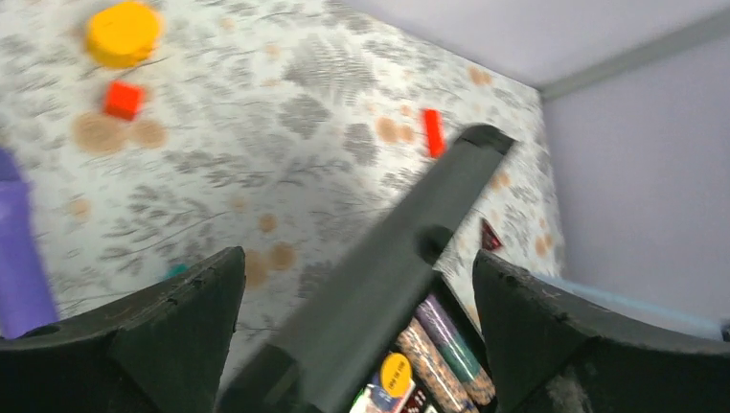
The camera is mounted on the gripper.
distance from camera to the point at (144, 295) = 96 mm.
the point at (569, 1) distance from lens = 637 mm.
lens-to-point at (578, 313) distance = 86 mm.
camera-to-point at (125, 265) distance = 345 mm.
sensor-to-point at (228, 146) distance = 427 mm.
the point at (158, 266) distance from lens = 361 mm.
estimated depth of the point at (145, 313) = 84 mm.
